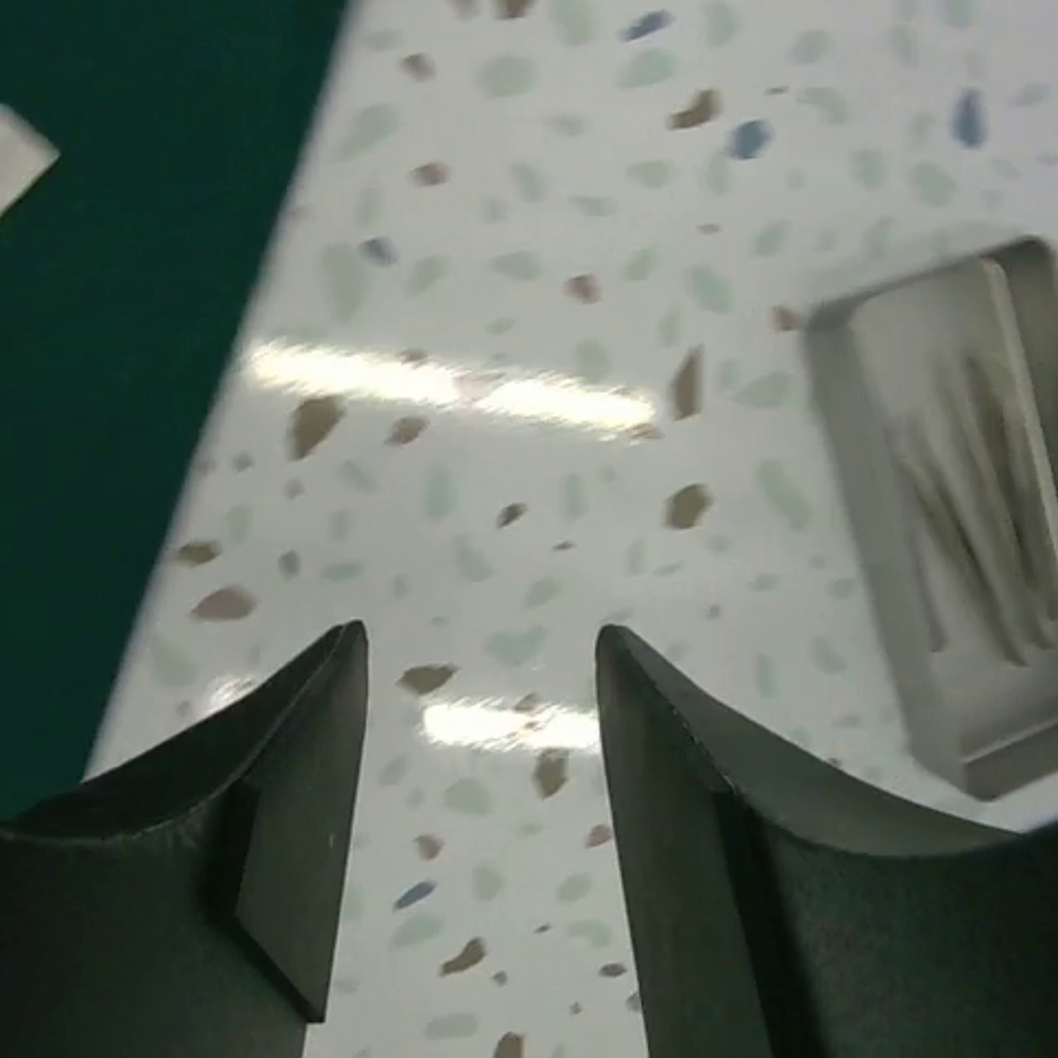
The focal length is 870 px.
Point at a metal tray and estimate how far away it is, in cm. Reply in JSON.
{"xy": [948, 386], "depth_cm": 33.6}
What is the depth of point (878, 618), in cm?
34.4
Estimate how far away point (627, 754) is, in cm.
12.0
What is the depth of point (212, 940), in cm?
6.8
